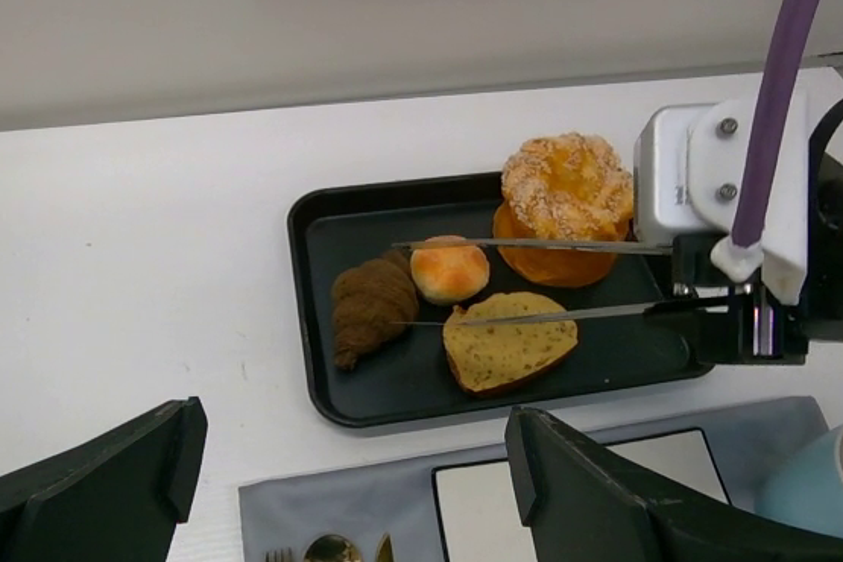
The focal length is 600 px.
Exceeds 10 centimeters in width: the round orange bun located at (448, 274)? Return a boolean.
False
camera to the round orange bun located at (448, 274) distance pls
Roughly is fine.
0.49 meters
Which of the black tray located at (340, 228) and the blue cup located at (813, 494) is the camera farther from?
The black tray
